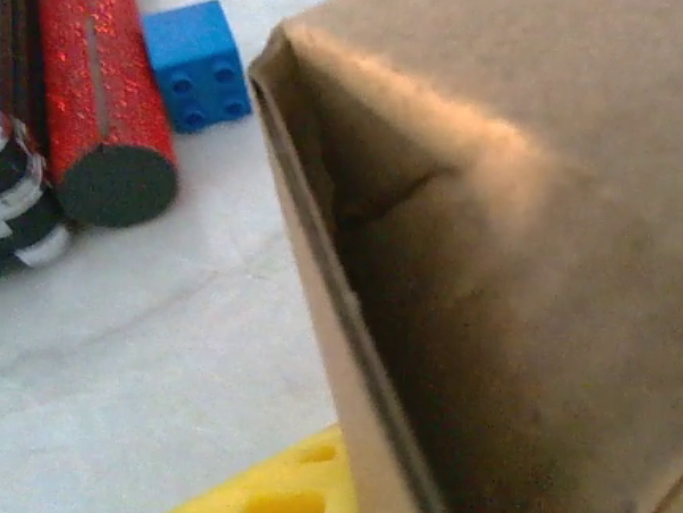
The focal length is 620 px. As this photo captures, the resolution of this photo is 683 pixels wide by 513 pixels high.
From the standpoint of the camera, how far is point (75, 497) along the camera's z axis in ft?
0.55

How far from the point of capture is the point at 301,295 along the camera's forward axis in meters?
0.20

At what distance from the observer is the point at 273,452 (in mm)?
170

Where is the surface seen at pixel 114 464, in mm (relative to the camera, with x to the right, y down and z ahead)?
(-60, 56, 173)

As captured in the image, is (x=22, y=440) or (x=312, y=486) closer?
(x=312, y=486)

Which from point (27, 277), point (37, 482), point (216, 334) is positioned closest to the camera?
point (37, 482)

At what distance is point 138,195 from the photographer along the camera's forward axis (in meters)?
0.21

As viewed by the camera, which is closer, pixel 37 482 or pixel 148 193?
pixel 37 482

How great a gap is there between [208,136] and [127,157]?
0.05 metres

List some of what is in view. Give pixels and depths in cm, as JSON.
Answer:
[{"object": "red glitter roll", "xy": [97, 73], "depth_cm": 21.5}, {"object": "blue brick", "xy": [203, 65], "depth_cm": 23.2}]

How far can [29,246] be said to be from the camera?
0.20 m

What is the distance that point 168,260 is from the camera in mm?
214

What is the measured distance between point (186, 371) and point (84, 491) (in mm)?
40

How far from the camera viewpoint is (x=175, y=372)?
0.19 m

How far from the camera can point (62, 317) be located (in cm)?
20.4

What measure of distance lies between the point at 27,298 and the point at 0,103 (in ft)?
0.21

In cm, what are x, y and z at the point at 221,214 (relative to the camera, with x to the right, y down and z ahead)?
(-4.2, -1.5, 22.4)

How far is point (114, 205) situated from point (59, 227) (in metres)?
0.02
